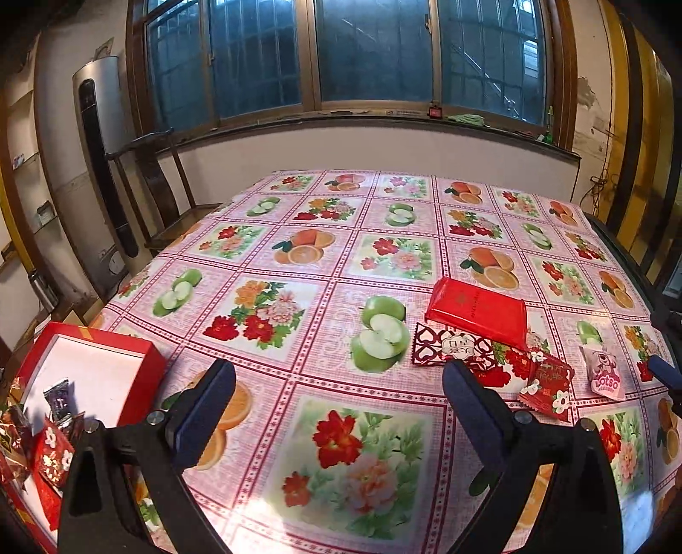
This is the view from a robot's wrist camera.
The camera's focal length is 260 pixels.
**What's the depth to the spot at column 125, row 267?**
161.9 cm

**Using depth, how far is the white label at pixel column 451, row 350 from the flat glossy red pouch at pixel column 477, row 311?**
5.2 cm

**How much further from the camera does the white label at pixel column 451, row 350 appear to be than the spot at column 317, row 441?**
3.0 cm

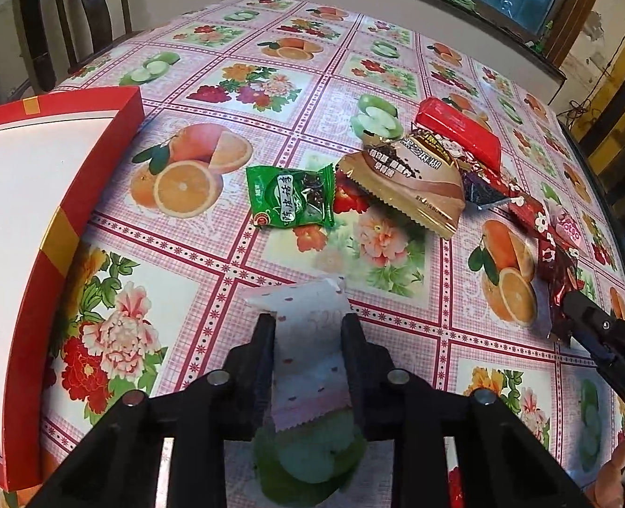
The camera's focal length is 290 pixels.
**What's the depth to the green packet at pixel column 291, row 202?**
15.7 cm

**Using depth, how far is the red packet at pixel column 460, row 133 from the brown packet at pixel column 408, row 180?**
14.7 cm

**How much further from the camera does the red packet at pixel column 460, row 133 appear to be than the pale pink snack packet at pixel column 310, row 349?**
12.4 cm

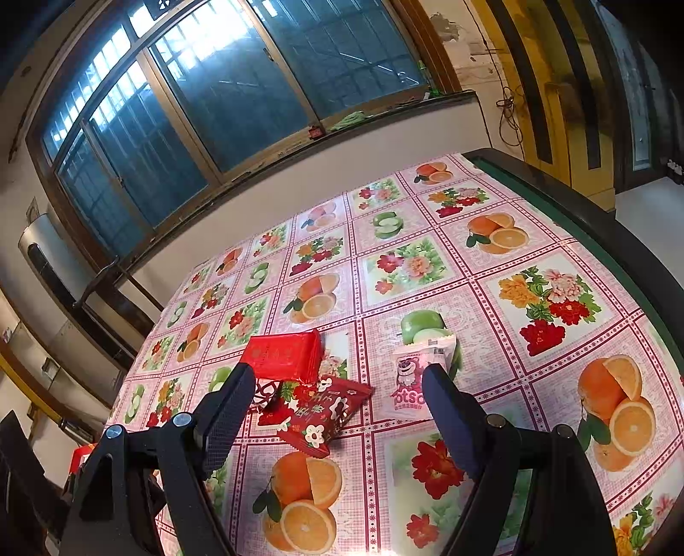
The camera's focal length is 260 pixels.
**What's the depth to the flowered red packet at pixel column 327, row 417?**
17.6 cm

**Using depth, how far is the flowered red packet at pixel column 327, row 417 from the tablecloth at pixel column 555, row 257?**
26.4 cm

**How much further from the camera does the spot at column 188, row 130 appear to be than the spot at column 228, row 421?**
94.4 cm

